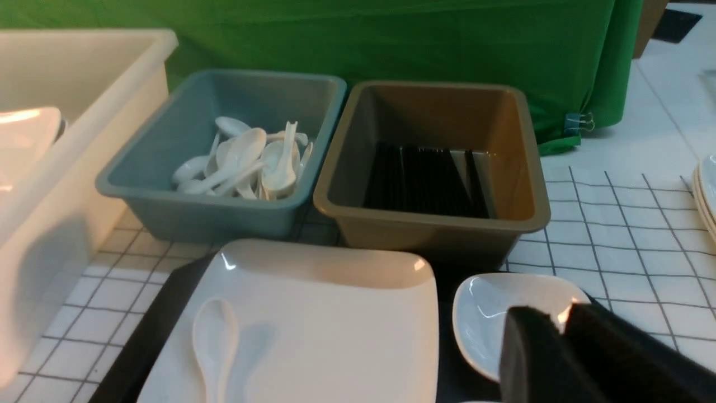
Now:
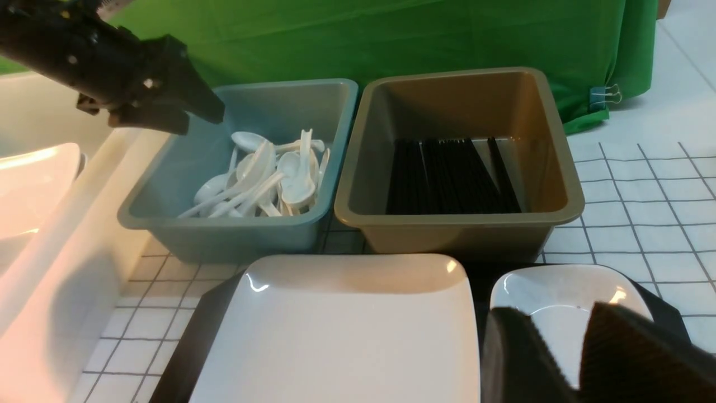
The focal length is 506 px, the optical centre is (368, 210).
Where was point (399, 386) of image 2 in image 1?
[359, 374]
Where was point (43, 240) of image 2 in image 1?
[19, 198]
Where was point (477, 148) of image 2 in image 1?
[455, 159]
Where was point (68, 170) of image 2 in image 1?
[47, 133]
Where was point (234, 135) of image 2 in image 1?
[218, 119]
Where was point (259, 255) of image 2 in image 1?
[233, 237]
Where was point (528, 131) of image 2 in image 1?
[504, 147]
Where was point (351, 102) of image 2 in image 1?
[338, 101]
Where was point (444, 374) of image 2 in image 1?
[403, 367]
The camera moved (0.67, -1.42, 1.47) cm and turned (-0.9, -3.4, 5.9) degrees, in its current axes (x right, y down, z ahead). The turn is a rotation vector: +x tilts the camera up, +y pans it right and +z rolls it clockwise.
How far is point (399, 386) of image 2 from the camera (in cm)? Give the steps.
Same point in image 1: (359, 374)
Lens distortion: small
With the camera's turn undone = (359, 374) rotated by (0.9, 3.4, -5.9) degrees = (405, 364)
Parallax in y = 364 − 386 = -22 px
Pixels from centre = 364 − 210 = 154 px
Depth = (focal length × move down − pixels from centre × move ahead) ÷ parallax = (506 × (-1.42) − 154 × 1.47) ÷ (-22) = (-718.52 − 226.38) ÷ (-22) = -944.9 ÷ (-22) = 42.9 cm
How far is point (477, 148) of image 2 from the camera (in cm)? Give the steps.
Same point in image 1: (455, 159)
Lens distortion: small
With the camera's turn undone = (455, 159) rotated by (0.9, 3.4, -5.9) degrees = (480, 140)
Parallax in y = 140 − 148 = -8 px, too small to triangulate
Estimated depth ≈ 70.0 cm
